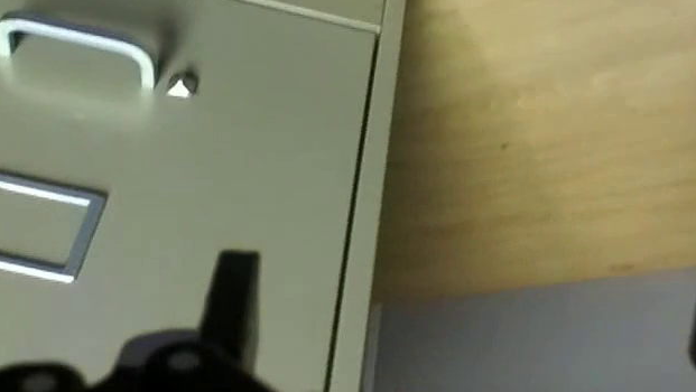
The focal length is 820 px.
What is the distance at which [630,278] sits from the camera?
4.242 ft

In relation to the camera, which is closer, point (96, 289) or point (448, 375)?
point (96, 289)

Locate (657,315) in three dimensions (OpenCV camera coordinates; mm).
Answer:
(452, 176, 1227)

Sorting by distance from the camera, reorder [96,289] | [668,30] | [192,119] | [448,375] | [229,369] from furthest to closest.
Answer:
[448,375]
[668,30]
[192,119]
[96,289]
[229,369]

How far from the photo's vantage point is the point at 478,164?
1.183 meters

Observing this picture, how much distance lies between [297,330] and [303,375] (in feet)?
0.093

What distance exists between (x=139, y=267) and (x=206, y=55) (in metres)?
0.218

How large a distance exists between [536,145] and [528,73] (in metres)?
0.125

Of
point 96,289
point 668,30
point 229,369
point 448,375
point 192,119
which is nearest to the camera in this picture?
point 229,369

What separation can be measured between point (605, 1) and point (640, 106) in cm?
17.1

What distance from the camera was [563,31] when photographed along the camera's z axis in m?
1.013

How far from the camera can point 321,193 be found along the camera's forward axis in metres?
0.513

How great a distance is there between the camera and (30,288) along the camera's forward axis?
0.411m

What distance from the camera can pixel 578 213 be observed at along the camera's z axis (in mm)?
1240

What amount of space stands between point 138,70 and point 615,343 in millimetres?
907

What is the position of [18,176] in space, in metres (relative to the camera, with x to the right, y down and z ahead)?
(-0.186, -0.011, 0.455)

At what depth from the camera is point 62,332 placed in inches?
15.68

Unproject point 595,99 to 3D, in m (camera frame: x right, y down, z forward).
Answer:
(0.317, -0.124, 1.081)

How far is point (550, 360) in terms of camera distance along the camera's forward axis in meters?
1.253

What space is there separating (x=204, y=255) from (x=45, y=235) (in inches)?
3.37

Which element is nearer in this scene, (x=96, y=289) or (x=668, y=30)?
(x=96, y=289)

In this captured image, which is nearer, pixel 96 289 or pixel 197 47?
pixel 96 289

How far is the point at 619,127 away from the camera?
111.1 cm
